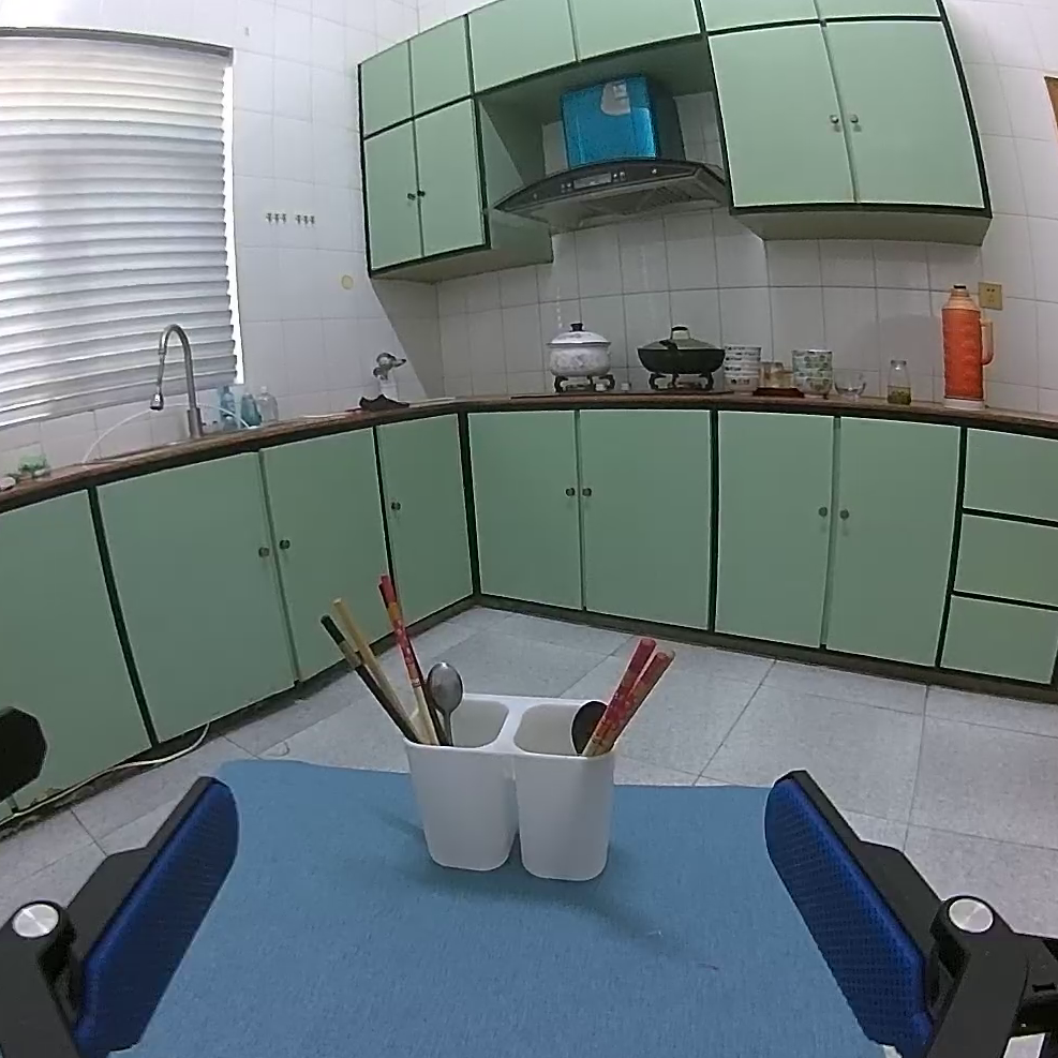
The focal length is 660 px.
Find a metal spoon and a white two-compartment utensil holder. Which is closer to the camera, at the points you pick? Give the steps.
Metal spoon: at (444, 681), depth: about 50.3 cm
White two-compartment utensil holder: at (509, 772), depth: about 44.3 cm
Depths: 44.3 < 50.3
Answer: white two-compartment utensil holder
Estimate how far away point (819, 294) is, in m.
1.944
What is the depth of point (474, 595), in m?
2.598
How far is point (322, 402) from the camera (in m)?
2.456
